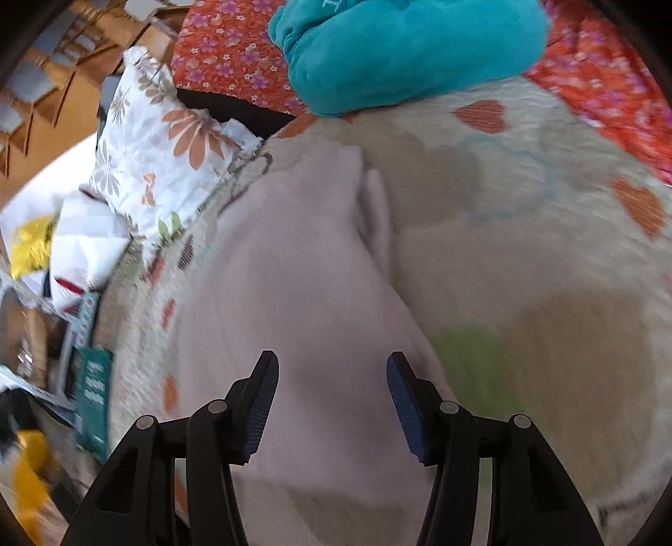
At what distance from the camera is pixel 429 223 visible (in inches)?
6.99

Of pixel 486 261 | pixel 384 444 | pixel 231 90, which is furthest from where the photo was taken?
pixel 231 90

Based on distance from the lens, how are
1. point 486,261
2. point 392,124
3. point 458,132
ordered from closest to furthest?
point 486,261 < point 458,132 < point 392,124

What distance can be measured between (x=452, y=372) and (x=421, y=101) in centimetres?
27.9

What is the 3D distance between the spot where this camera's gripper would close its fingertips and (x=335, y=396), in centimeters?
2.5

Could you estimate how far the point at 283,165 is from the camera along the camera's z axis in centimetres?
32.3

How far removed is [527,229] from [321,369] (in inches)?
6.35

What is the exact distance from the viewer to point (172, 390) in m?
0.295

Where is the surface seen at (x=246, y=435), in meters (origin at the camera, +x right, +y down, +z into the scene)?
(-0.026, 0.045, 0.067)

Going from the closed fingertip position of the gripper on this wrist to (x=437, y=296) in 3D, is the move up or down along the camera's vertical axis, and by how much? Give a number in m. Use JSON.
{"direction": "up", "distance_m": 0.032}

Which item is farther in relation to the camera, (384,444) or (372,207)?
(372,207)

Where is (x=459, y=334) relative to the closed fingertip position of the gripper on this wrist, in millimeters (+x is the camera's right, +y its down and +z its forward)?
(74, -10, 8)

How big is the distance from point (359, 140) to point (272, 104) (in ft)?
0.963

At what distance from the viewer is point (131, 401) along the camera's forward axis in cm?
37.8

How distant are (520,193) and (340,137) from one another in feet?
0.714

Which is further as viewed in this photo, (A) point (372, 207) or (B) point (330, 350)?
(A) point (372, 207)

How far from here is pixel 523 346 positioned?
0.365ft

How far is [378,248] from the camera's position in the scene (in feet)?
0.605

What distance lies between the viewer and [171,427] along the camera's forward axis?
6.6cm

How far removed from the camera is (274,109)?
1.377ft

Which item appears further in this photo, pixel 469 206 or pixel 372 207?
pixel 372 207

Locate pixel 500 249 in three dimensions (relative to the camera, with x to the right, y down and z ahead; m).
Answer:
(0.109, -0.026, 0.141)

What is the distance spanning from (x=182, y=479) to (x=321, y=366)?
28.0 cm

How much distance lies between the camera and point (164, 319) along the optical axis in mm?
413

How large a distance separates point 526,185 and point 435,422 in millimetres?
177

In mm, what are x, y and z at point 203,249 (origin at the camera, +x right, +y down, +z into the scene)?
(-219, -67, 396)

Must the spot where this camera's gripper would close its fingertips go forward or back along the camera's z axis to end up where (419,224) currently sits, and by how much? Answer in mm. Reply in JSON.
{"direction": "forward", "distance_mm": 53}
